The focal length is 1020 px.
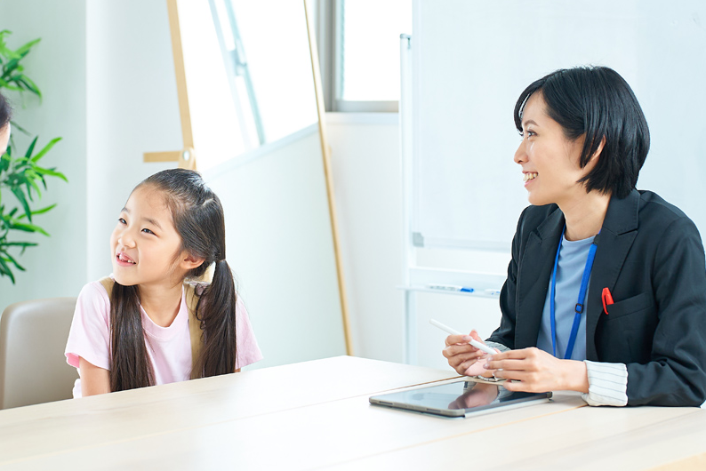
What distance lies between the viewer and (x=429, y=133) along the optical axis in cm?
286

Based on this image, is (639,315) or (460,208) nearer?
(639,315)

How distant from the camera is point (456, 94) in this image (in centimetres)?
281

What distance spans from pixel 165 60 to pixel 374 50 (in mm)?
758

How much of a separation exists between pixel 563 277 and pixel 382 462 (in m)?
0.72

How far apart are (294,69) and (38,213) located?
102 centimetres

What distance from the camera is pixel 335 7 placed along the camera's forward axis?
3797 mm

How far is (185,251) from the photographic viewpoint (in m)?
1.96

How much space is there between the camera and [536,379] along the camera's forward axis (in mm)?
1575

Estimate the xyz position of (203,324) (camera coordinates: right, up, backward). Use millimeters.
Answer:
(-291, -173, -1973)

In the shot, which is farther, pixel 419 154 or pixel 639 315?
pixel 419 154

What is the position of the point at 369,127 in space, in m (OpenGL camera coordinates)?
(0.06, 0.38, -3.59)

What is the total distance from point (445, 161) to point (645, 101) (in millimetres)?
558

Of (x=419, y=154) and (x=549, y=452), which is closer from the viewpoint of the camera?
(x=549, y=452)

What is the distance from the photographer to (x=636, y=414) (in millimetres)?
1534

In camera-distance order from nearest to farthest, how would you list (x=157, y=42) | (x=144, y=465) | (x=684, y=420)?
(x=144, y=465)
(x=684, y=420)
(x=157, y=42)

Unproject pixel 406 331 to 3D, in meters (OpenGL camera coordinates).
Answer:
(0.15, -0.27, -2.91)

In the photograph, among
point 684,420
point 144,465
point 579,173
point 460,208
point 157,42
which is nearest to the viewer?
point 144,465

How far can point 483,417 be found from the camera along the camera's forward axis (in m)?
1.51

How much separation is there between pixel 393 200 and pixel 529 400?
6.52ft

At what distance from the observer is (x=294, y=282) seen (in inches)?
140

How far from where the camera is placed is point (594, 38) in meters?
2.59

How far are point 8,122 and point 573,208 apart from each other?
3.26 ft
